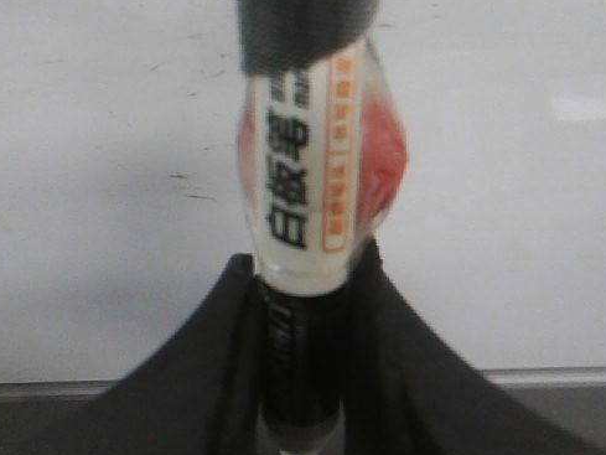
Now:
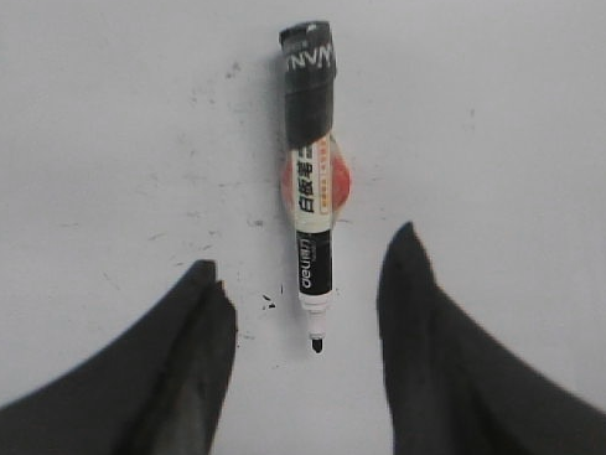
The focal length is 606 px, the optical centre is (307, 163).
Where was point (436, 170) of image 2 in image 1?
out of view
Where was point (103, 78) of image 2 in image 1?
out of view
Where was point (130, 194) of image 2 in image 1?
[114, 19]
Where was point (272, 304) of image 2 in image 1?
hidden
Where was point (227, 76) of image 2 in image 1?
out of view
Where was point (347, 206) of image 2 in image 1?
[388, 6]
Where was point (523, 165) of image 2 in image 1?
out of view
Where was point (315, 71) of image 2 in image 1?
out of view
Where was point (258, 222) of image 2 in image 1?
hidden
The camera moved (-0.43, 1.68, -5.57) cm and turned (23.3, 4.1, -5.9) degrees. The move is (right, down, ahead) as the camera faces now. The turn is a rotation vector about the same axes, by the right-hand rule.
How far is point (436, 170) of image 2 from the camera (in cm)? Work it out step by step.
Same point in image 1: out of view, so can't triangulate
Depth by eye ≈ 26.5 cm
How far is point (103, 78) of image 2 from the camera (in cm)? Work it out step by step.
Same point in image 1: out of view, so can't triangulate
Depth by eye ≈ 25.9 cm
